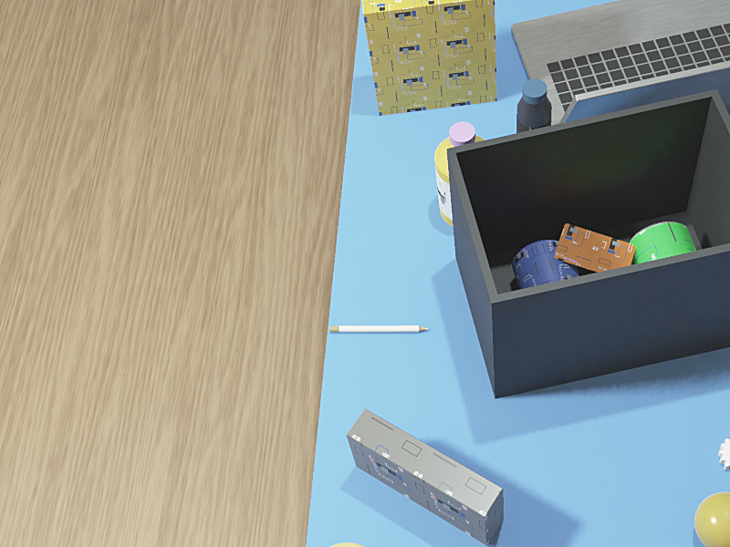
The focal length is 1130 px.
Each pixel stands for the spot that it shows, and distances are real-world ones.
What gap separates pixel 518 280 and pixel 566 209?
0.349 ft

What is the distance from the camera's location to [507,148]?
1225 millimetres

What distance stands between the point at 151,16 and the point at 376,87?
121.7cm

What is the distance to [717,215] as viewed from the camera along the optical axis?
4.213ft

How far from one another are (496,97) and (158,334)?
2.900 ft

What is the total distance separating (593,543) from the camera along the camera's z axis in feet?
3.928

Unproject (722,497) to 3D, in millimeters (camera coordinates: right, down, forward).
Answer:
(366, 229, 1153)

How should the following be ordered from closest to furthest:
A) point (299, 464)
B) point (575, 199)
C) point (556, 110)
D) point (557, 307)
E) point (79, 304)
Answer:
point (557, 307), point (575, 199), point (556, 110), point (299, 464), point (79, 304)

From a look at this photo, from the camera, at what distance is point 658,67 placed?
1.512 m

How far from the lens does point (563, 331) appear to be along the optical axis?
119.0 centimetres

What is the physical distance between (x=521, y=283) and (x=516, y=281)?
0.059m

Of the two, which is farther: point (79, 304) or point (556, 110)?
point (79, 304)

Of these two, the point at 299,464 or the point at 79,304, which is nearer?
the point at 299,464

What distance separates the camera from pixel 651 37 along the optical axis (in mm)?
1542

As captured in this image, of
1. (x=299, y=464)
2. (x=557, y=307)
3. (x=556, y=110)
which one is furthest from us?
(x=299, y=464)

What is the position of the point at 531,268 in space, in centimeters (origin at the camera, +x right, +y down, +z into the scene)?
(19.3, -0.6, 130.5)

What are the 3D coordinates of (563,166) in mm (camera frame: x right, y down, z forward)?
(224, -121, 1273)

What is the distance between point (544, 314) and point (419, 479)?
0.213 metres

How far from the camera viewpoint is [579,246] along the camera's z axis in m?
1.312

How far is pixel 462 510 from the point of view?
1160 mm

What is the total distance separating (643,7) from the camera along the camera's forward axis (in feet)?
5.159

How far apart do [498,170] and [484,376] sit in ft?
0.800

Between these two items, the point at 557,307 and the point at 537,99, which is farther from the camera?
the point at 537,99
